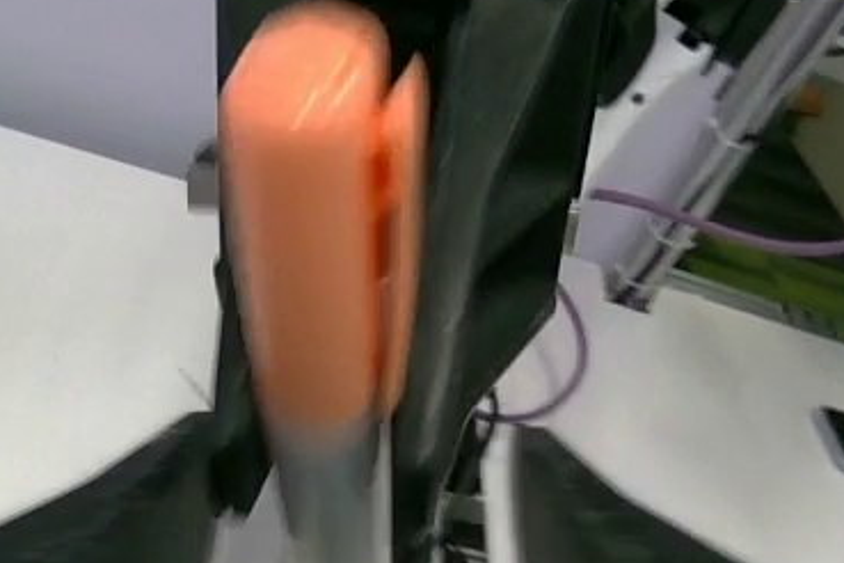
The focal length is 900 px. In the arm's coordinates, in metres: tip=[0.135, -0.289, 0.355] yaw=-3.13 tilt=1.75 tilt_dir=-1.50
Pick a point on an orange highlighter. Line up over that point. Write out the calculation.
Orange highlighter: pixel (323, 136)
Going straight down, the gripper lands at: (361, 440)
Error right in the image ≈ -0.024 m
Error up in the image ≈ -0.033 m (measured in the arm's xy plane; from this camera angle, the point appears above the landing spot)
Image right, in the arm's axes = (cos(yaw), sin(yaw)) = (cos(-3.13), sin(-3.13)) = (-1.000, -0.012)
Image up, in the arm's axes = (-sin(yaw), cos(yaw)) = (0.012, -1.000)
Move = error right * image right + error up * image up = -0.024 * (-1.000, -0.012) + (-0.033) * (0.012, -1.000) = (0.024, 0.033) m
New position = tip + move = (0.135, -0.289) + (0.024, 0.033) = (0.159, -0.256) m
Length of the move = sqrt(0.024^2 + 0.033^2) = 0.041 m
Already lined up (within 0.02 m)? 0.041 >= 0.02, so no
